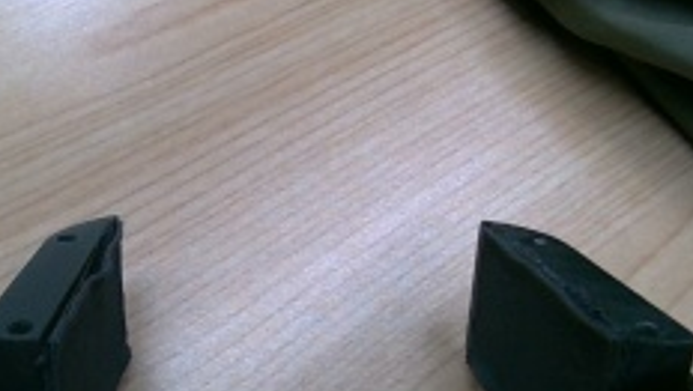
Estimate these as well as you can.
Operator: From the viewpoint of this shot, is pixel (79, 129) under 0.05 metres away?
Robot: No.
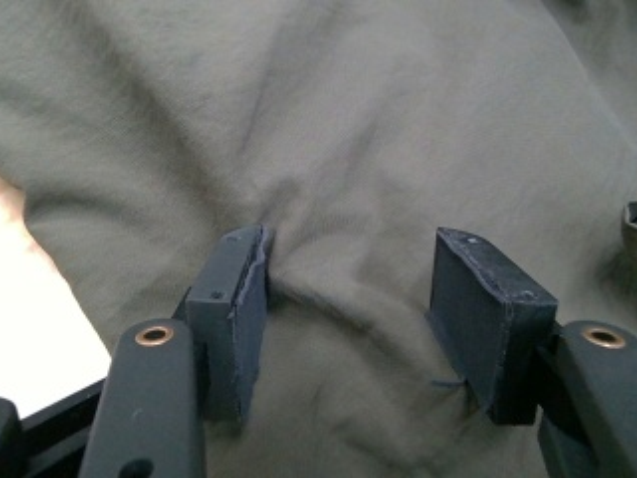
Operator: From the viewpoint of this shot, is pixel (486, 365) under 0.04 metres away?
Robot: No.
